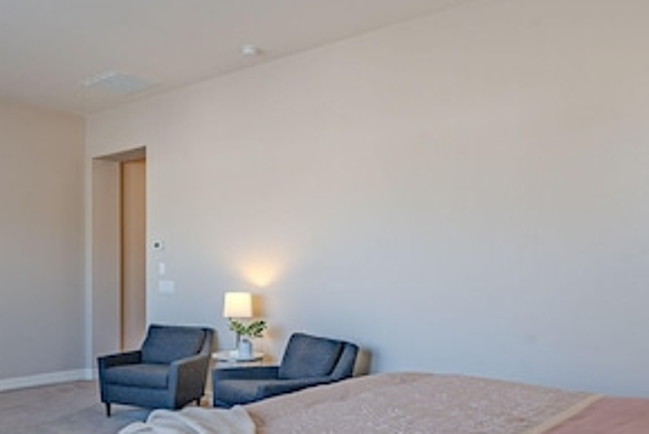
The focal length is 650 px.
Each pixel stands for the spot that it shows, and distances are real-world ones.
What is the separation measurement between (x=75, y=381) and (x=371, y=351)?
354 cm

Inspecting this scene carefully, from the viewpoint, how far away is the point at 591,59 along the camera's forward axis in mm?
4146

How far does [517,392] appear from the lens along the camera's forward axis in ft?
9.64

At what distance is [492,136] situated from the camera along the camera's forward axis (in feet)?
14.6

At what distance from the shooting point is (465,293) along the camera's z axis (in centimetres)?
444

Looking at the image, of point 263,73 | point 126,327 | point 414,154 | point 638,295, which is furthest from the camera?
point 126,327

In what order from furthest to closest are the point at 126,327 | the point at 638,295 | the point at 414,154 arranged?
the point at 126,327, the point at 414,154, the point at 638,295

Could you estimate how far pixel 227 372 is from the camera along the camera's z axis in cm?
464

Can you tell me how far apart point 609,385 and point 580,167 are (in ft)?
4.08

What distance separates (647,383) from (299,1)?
298 cm

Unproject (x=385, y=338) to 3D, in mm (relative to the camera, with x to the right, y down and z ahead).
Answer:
(397, 871, 4729)

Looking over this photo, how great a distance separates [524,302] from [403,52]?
73.9 inches

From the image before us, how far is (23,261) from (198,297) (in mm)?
1965

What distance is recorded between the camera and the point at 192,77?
5804mm

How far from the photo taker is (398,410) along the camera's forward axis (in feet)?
8.08

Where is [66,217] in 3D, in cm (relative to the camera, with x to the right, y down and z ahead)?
(-280, -1, 669)

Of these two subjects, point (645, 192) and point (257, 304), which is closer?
point (645, 192)

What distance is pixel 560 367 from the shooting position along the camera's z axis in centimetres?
409

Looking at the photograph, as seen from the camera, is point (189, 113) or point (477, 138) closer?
point (477, 138)

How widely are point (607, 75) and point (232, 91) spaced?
291cm

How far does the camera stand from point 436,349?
453cm

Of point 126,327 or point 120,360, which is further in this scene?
point 126,327

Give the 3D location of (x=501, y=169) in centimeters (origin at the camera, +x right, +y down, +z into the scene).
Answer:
(105, -27, 439)
